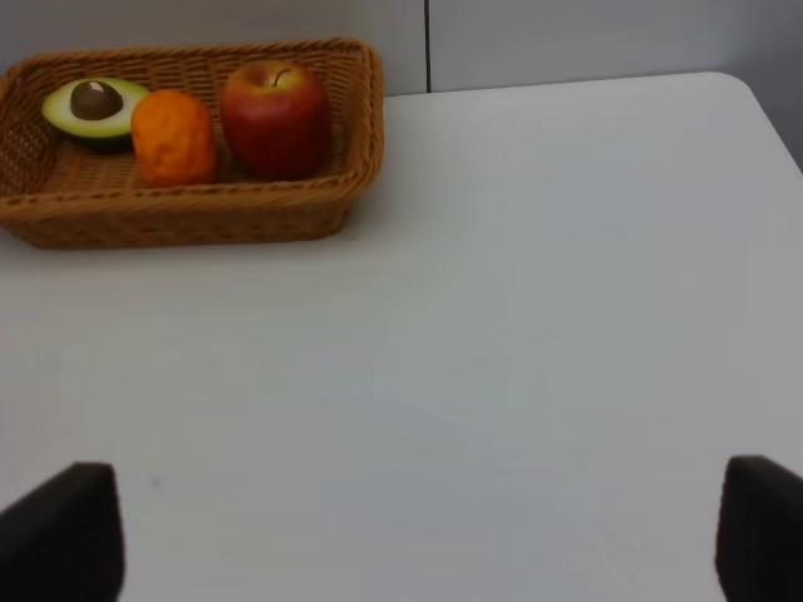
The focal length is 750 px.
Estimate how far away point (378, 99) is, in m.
0.56
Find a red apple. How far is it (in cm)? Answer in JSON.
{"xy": [274, 103], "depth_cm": 53.1}
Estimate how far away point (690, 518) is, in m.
0.39
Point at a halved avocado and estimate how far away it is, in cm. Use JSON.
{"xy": [90, 109], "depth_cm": 58.2}
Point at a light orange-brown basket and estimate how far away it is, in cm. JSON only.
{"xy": [68, 197], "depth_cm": 49.7}
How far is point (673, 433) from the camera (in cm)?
42.5
